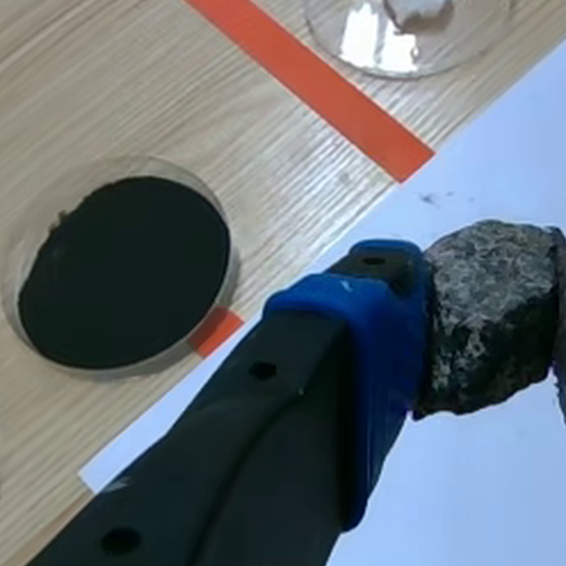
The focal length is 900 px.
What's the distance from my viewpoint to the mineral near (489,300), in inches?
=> 5.4 inches
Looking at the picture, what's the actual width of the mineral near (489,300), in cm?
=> 2.0 centimeters
